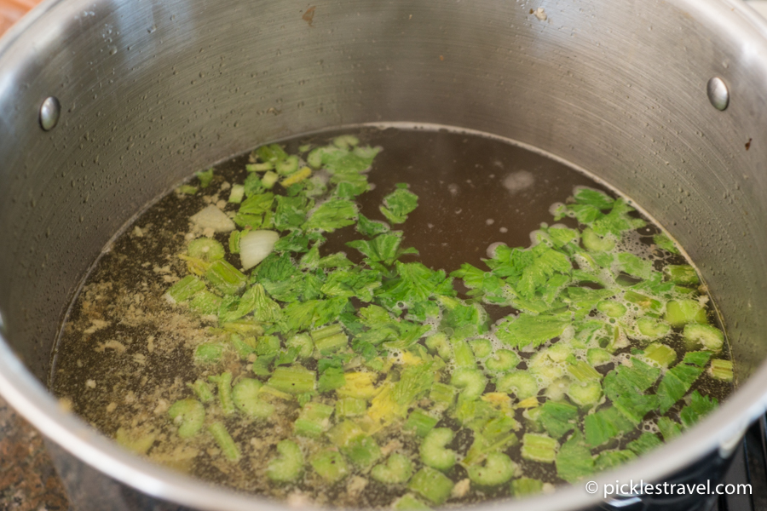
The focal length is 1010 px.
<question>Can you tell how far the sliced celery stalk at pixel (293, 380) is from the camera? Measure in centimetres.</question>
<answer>44.4 centimetres</answer>
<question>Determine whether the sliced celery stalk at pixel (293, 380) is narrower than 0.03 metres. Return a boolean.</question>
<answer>true</answer>
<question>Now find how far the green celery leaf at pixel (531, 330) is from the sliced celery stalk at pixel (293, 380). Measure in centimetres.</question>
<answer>11.1 centimetres</answer>
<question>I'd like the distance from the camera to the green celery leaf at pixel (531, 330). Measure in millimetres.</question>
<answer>463 millimetres</answer>
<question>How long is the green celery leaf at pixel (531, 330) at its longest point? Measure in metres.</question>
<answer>0.034 metres</answer>
